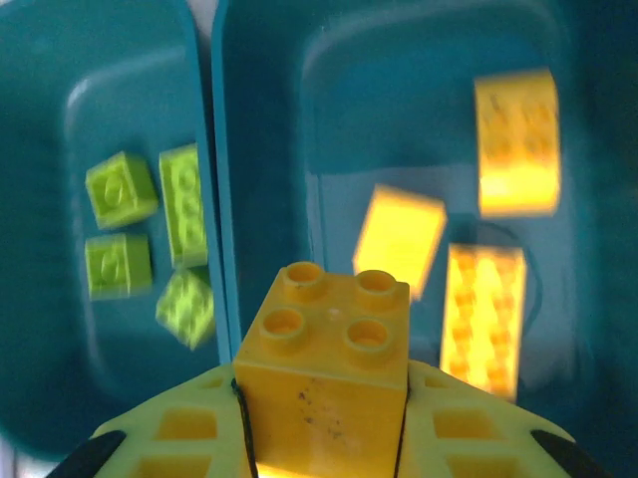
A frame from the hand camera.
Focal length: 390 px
**Question:** What distance separates pixel x=51, y=410 from the camera? In cm, please.
**Answer:** 23.2 centimetres.

**Question:** Pixel x=172, y=53 or the yellow four-stud brick located at x=324, y=368, which one's closer?
**Answer:** The yellow four-stud brick located at x=324, y=368.

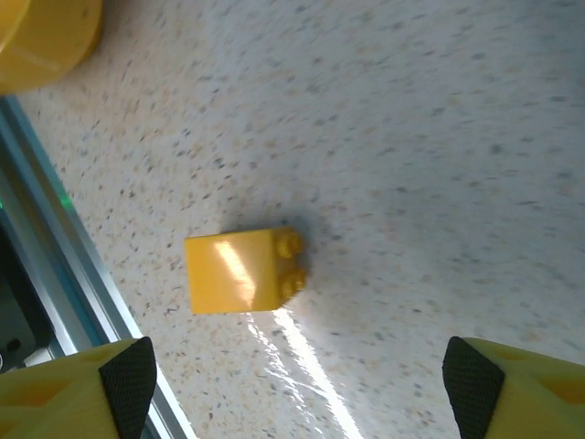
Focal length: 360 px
**Question:** What distance separates the aluminium rail located at x=55, y=275 from the camera? In cm, please.
**Answer:** 20.7 centimetres.

**Question:** Pixel x=191, y=97 or the lone yellow brick located at x=242, y=269, which one's closer?
**Answer:** The lone yellow brick located at x=242, y=269.

